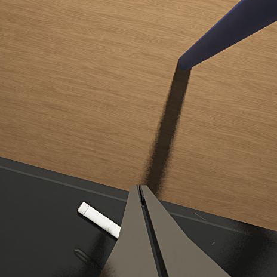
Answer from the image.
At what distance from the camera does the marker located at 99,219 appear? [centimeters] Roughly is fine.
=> ~25 centimeters
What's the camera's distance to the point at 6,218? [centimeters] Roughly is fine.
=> ~26 centimeters
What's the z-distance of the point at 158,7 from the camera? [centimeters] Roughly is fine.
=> ~103 centimeters
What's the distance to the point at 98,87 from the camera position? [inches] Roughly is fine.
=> ~44 inches
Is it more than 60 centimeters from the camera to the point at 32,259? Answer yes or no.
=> no
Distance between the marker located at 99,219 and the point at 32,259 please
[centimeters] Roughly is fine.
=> ~16 centimeters
